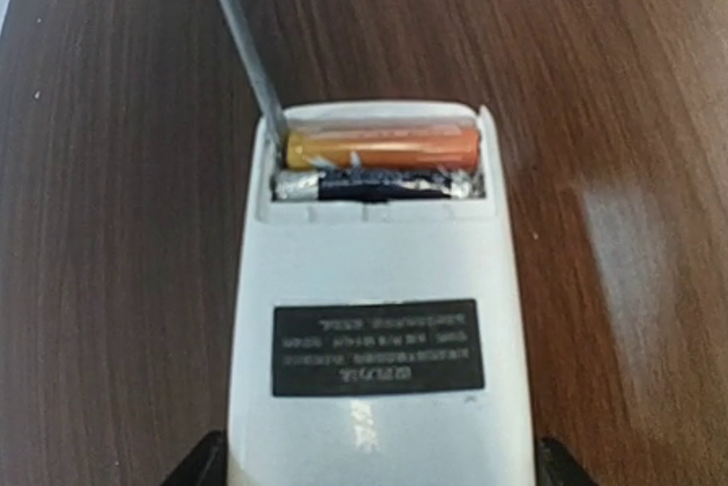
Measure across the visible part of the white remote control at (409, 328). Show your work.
Physical size ≈ 5.2 cm
Edge pixels: (234, 328), (522, 328)
Apparent size = 522 - 234 = 288 px
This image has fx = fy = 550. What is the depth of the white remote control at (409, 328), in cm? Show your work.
Depth = focal length × physical size / apparent size = 550 × 5.2 / 288 = 9.9 cm
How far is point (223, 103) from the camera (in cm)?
26.2
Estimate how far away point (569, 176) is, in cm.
16.6
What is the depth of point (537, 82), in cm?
18.0
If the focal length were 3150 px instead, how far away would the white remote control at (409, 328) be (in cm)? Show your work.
Depth = focal length × physical size / apparent size = 3150 × 5.2 / 288 = 56.9 cm
